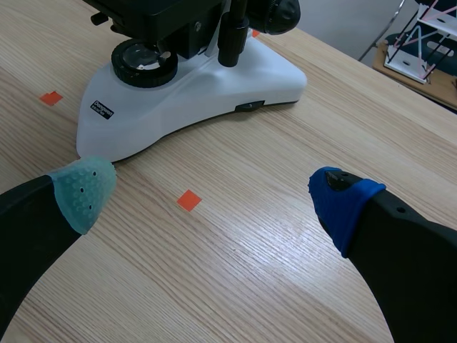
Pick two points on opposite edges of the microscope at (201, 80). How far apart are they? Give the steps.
Real size ≈ 26.6 cm
Opposite edges: (91, 80), (306, 80)
Size in pixels = 306 - 91 = 215 px
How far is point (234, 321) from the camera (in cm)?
25.1
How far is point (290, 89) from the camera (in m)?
0.37
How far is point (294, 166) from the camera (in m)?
0.35
